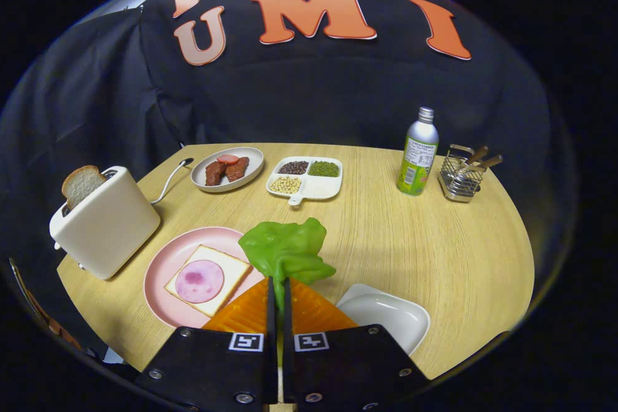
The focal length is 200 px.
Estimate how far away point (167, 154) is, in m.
1.031
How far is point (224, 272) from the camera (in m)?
0.264
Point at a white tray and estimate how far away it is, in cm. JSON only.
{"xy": [320, 187], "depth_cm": 41.2}
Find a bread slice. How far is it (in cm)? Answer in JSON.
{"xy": [234, 267], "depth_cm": 27.1}
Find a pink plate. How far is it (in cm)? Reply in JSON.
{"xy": [218, 237], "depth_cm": 33.2}
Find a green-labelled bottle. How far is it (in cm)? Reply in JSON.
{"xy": [422, 141], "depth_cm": 28.1}
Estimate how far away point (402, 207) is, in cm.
34.1
